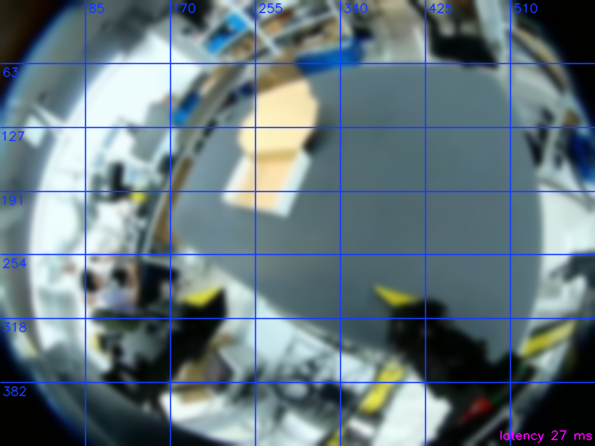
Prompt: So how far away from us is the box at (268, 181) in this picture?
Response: It's about 459 mm away.

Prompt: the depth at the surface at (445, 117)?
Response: About 266 mm from the camera.

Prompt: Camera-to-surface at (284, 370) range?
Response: 877 mm from the camera.

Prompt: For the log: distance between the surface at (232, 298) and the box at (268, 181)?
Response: My estimate is 1232 mm.

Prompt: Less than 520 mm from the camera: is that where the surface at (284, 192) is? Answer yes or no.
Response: Yes.

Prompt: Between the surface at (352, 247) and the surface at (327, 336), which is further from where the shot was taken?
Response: It would be the surface at (327, 336).

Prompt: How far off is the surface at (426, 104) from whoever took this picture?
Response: 297 mm.

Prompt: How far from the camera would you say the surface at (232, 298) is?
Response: Maybe 1382 mm.

